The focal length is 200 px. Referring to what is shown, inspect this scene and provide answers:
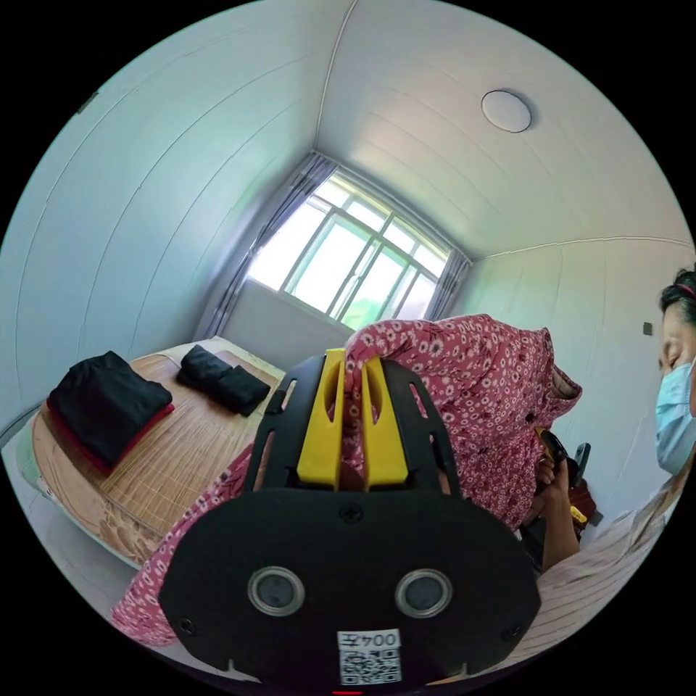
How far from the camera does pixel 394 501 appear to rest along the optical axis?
0.158 feet

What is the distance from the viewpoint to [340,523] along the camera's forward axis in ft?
0.143

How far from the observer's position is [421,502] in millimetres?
48

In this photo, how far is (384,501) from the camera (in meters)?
0.048

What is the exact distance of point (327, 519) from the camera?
0.145 feet

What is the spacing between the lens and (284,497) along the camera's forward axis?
48 mm

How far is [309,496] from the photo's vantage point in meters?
0.049

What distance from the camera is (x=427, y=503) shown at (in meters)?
0.047

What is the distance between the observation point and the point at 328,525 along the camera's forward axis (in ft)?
0.140
